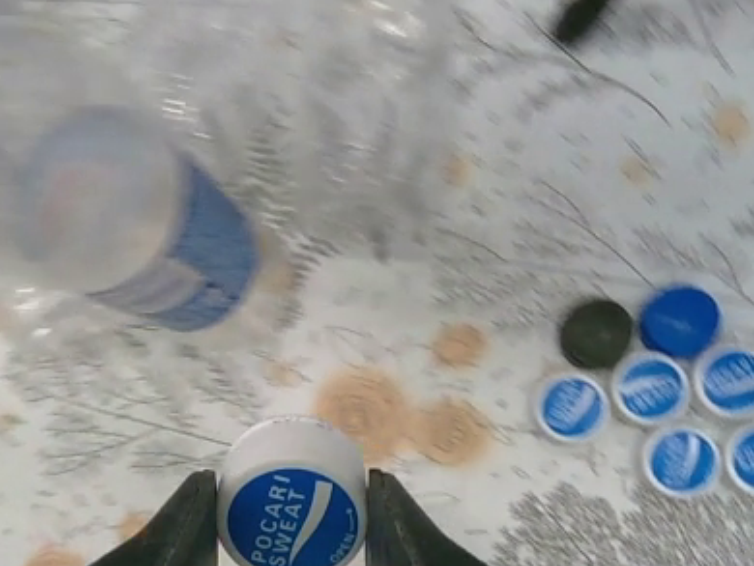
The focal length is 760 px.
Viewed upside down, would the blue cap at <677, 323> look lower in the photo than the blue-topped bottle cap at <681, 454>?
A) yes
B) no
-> A) yes
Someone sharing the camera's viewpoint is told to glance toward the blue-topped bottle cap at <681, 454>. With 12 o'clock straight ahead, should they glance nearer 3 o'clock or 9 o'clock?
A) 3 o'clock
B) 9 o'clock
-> A) 3 o'clock
